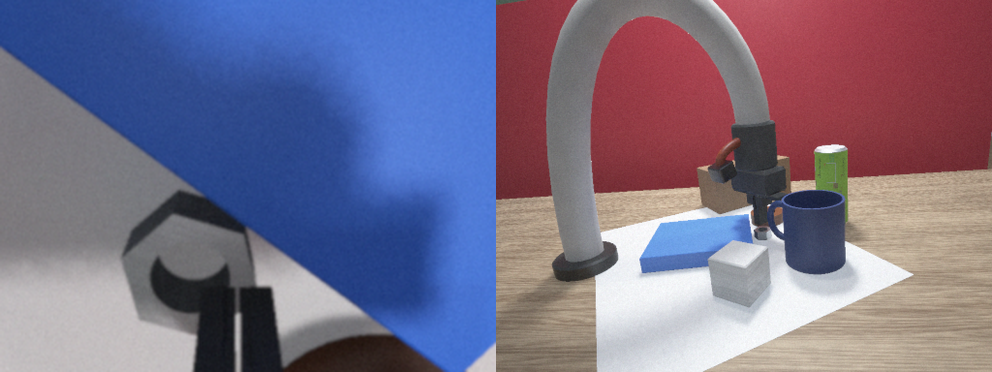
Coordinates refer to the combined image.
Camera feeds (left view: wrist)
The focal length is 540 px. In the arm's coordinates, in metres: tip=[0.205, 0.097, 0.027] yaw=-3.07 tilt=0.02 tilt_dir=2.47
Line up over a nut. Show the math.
Nut: at (170, 289)
Going straight down, the gripper lands at: (237, 309)
Offset right in the image ~ -0.014 m
Offset up in the image ~ 0.001 m
Image right, in the arm's axes = (cos(yaw), sin(yaw)) = (cos(-3.07), sin(-3.07)) = (-0.997, -0.072)
Image up, in the arm's axes = (-sin(yaw), cos(yaw)) = (0.072, -0.997)
Move = offset right * image right + offset up * image up = -0.014 * (-0.997, -0.072) + 0.001 * (0.072, -0.997) = (0.014, 0.000) m
Goal = tip + move = (0.205, 0.097) + (0.014, 0.000) = (0.219, 0.097) m
Length of the move = sqrt(0.014**2 + 0.000**2) = 0.014 m
Lined up already (within 0.02 m)? 0.014 < 0.02, so yes
